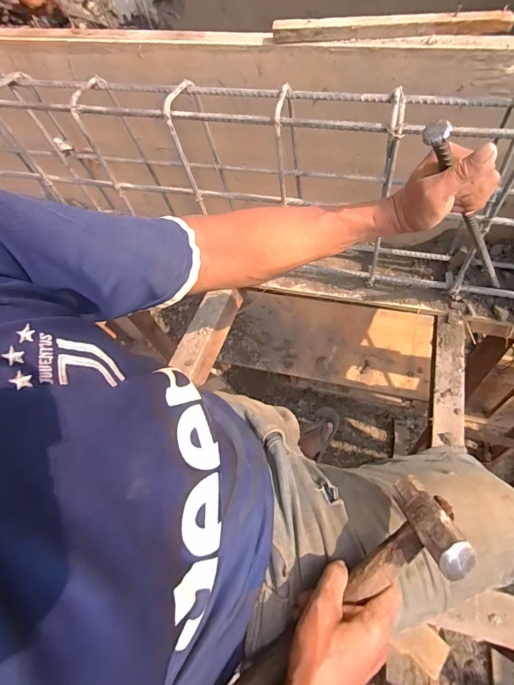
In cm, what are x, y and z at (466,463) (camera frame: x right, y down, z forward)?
(31.6, 16.8, 54.4)

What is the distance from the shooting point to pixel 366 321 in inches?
71.23

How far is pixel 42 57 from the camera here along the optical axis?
62.7 centimetres

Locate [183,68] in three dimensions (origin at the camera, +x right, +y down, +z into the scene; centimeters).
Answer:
(-12.5, -47.3, 55.7)

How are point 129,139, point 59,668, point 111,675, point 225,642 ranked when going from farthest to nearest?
point 129,139 > point 225,642 > point 111,675 > point 59,668

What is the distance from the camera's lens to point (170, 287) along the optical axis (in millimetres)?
358

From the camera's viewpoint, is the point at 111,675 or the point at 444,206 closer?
the point at 111,675

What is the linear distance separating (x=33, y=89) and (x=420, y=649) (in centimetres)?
183.9

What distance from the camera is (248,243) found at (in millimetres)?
369

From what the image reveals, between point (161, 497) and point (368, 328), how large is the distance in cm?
164.1

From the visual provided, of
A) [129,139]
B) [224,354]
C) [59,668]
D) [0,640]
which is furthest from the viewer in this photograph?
[224,354]

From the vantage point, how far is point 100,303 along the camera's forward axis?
300 millimetres

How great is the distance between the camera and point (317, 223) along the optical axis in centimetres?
35.8

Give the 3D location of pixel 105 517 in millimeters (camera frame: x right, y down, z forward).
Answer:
(-81, 91, 251)

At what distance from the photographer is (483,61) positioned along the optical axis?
15.15 inches

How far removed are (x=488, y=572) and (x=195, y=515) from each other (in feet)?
1.233

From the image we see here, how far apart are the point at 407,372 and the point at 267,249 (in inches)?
58.72

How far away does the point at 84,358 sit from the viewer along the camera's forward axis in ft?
0.867

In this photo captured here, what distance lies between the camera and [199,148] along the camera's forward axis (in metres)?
0.689

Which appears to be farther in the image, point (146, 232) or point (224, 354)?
point (224, 354)

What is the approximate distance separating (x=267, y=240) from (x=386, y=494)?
355 millimetres

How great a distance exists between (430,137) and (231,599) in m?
0.452
